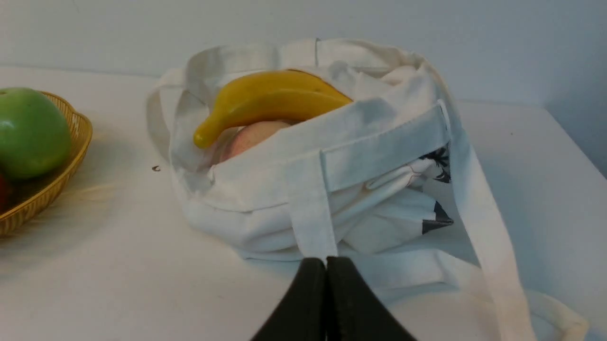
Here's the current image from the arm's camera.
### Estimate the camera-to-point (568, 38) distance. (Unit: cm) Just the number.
54.8

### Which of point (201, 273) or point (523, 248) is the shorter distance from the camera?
point (201, 273)

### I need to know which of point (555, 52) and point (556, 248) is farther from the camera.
point (555, 52)

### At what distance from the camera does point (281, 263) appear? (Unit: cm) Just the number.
32.3

